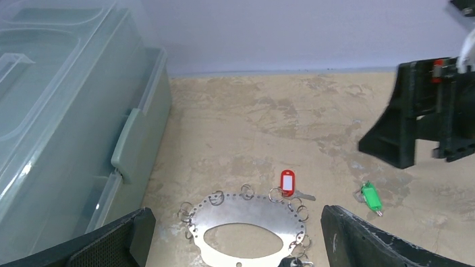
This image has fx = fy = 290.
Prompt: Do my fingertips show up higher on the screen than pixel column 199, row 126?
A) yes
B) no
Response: B

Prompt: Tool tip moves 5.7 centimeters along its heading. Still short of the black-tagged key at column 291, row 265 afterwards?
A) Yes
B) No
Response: A

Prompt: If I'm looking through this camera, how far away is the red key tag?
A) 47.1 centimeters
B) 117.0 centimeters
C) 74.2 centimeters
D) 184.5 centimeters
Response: A

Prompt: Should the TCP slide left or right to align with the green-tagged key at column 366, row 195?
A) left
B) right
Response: B

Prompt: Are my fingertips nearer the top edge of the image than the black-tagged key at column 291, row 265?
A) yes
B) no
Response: A

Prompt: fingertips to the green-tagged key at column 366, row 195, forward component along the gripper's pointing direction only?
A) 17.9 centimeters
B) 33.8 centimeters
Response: A

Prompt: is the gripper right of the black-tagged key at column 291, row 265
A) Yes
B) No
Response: B

